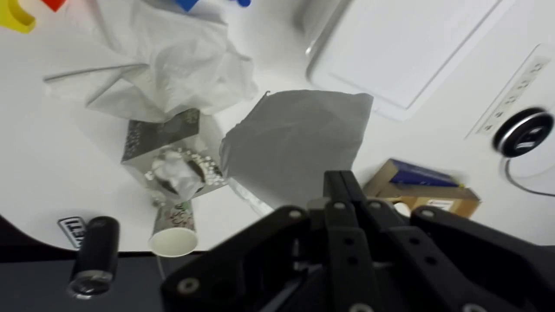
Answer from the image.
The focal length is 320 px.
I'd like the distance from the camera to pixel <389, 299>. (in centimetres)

About 8.3cm

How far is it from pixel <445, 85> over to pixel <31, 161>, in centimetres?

About 77.0cm

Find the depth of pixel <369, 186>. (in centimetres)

About 77.1cm

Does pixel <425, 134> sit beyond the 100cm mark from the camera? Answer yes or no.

No

